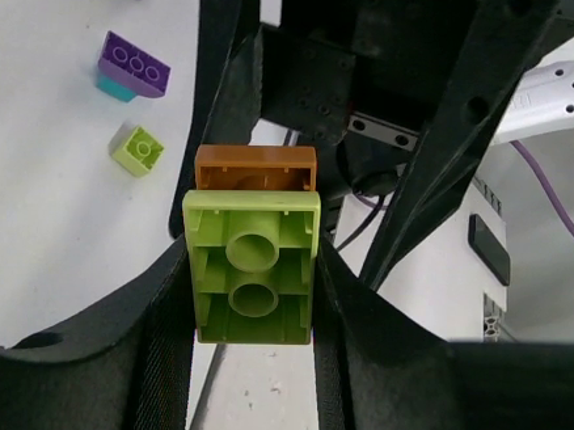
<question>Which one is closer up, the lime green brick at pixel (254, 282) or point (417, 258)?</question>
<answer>lime green brick at pixel (254, 282)</answer>
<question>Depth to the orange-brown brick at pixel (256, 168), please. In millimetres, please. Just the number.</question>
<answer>129</answer>
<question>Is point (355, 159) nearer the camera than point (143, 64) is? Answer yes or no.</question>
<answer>No.</answer>
